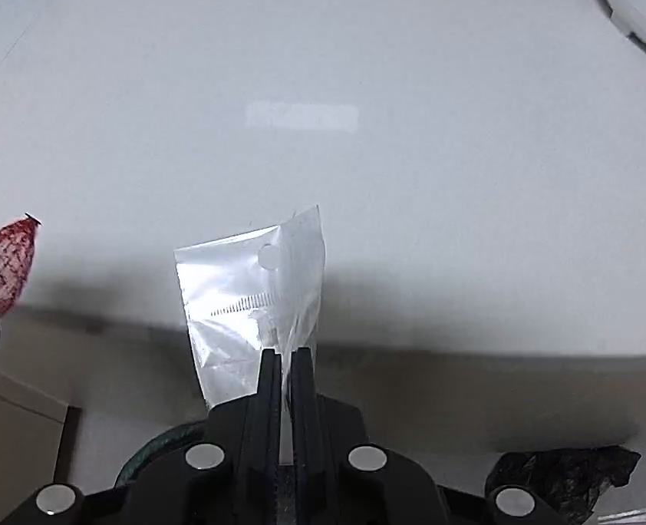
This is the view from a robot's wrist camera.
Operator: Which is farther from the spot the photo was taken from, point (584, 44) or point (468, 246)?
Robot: point (584, 44)
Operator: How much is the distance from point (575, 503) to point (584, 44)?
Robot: 0.841 m
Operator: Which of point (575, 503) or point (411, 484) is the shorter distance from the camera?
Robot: point (411, 484)
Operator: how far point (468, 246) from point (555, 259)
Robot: 0.057 m
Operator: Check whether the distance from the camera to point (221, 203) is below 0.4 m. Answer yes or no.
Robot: yes
